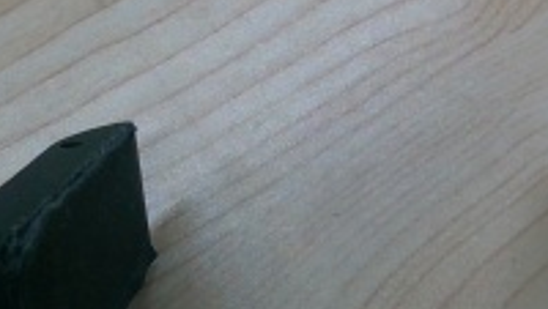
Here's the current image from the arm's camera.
How far does the camera sit from pixel (64, 113)?
12.0 cm
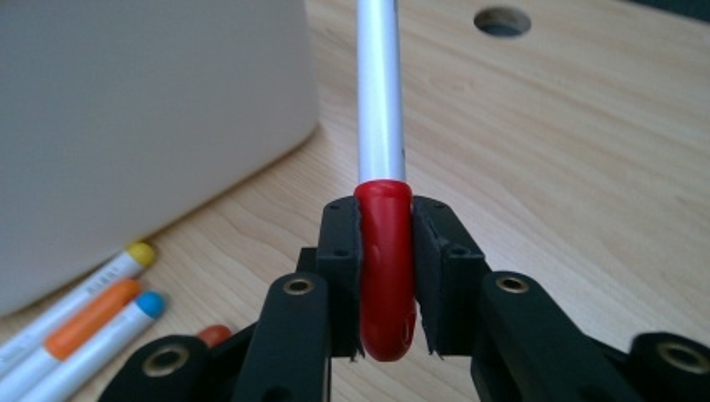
How far does the camera sit from pixel (372, 25)?
11.8 cm
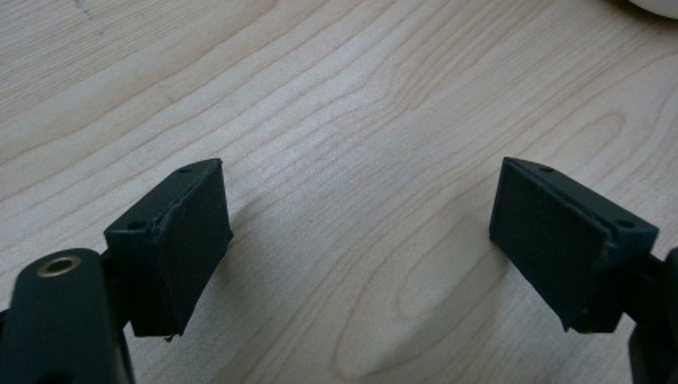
How far does the camera sit from pixel (507, 82)?
13.1 cm
